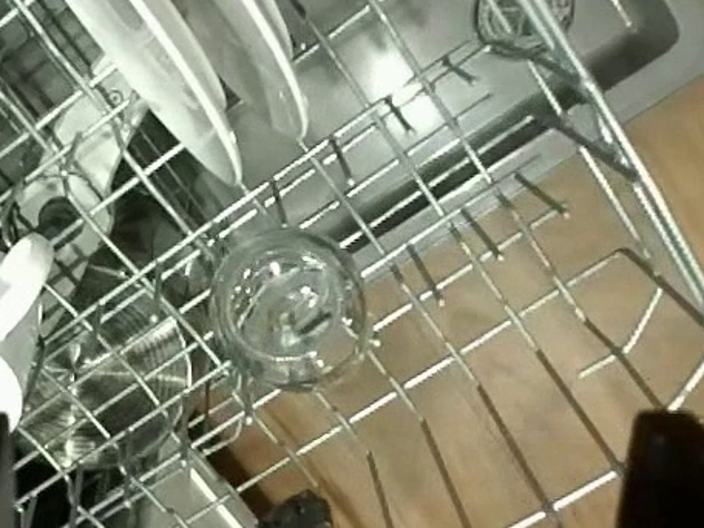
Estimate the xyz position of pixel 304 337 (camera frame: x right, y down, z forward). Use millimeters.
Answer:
(-23, 35, 548)

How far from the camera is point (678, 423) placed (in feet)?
0.535

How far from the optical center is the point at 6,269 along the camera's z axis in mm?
601

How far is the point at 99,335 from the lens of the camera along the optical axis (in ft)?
2.182

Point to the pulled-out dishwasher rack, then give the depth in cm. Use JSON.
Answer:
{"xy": [676, 241], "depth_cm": 55.1}

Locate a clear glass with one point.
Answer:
[286, 306]

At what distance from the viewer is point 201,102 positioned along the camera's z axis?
18.75 inches

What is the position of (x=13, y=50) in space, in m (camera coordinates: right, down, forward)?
(-0.210, -0.135, 0.692)

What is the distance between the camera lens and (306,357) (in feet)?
1.797

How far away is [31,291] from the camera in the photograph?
0.554m

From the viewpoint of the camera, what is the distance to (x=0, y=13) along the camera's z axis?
650 mm

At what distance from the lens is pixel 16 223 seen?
66.1 centimetres
